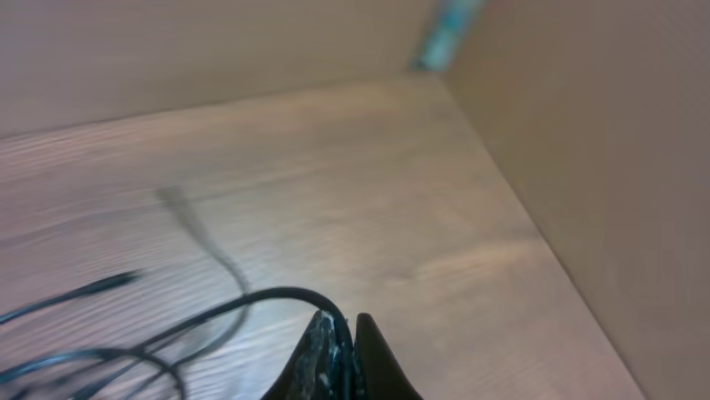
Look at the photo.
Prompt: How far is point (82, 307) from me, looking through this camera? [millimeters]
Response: 429 millimeters

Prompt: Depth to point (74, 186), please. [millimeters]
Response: 495 millimeters

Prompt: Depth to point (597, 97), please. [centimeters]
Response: 47.1 centimeters

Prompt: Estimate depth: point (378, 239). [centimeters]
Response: 54.7 centimeters

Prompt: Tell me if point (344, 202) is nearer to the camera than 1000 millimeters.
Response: Yes

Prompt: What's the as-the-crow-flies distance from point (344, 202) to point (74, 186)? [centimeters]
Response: 38.1 centimeters

